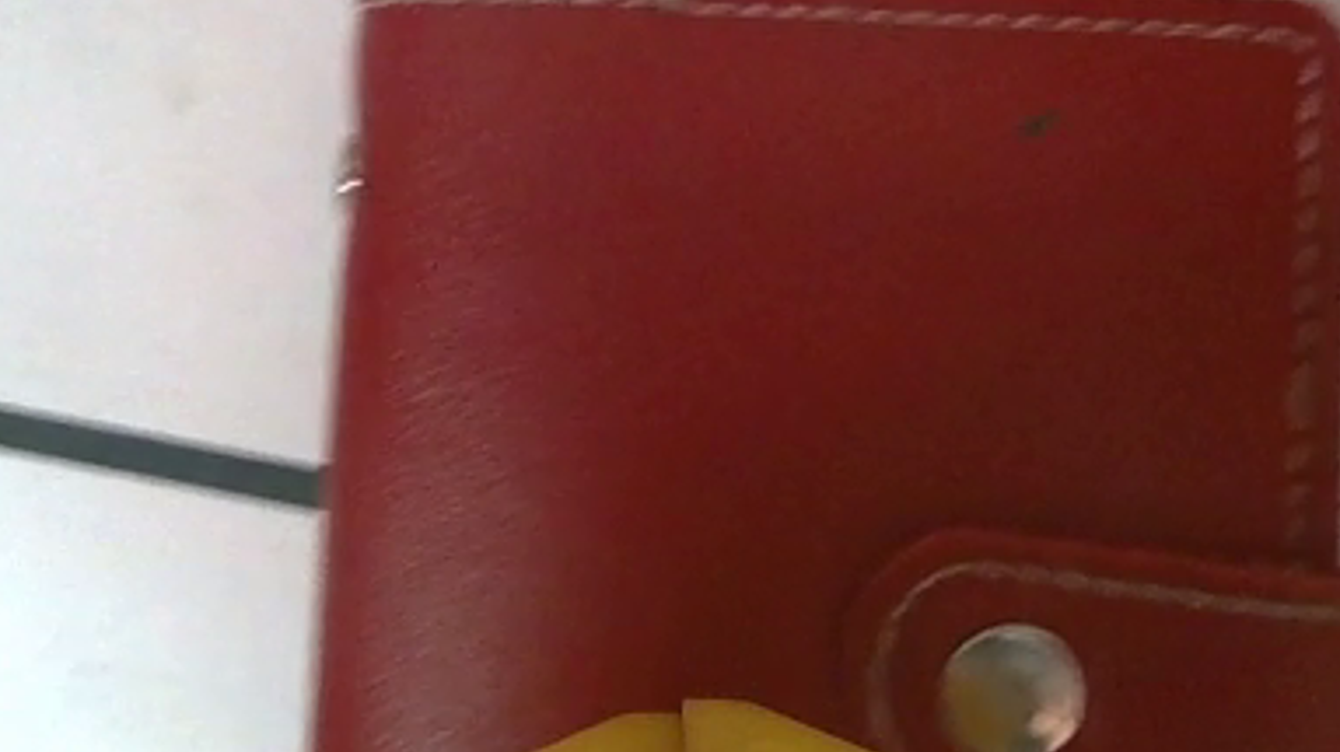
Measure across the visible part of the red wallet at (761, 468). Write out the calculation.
Real size: about 7.4 cm
Opposite edges: (336, 443), (1338, 504)
Size in the image = sqrt((1338 - 336)^2 + (504 - 443)^2) = 1004 px
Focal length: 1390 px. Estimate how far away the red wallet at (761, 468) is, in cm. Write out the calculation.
Distance from the camera = focal length * real size / size in the image = 1390 * 7.4 / 1004 = 10.2 cm
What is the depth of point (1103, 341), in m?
0.100
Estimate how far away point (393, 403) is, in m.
0.105
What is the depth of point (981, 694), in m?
0.097
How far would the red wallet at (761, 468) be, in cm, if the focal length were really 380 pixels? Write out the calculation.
Distance from the camera = focal length * real size / size in the image = 380 * 7.4 / 1004 = 2.8 cm
